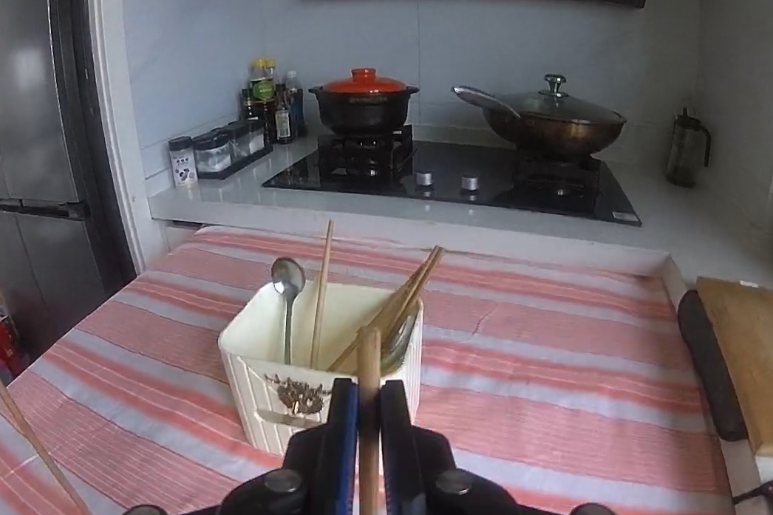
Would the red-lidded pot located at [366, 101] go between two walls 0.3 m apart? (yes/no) Yes.
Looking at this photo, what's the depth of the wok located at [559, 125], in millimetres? The distance between the lens and the wok located at [559, 125] is 764 mm.
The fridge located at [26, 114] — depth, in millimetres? The range from the camera to the fridge located at [26, 114] is 875 mm.
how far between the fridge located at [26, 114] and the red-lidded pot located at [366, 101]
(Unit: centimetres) The estimated distance from the red-lidded pot located at [366, 101] to the fridge located at [26, 114] is 87.5 cm.
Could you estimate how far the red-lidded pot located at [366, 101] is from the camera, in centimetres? From where the picture was taken, the red-lidded pot located at [366, 101] is about 92.6 cm away.
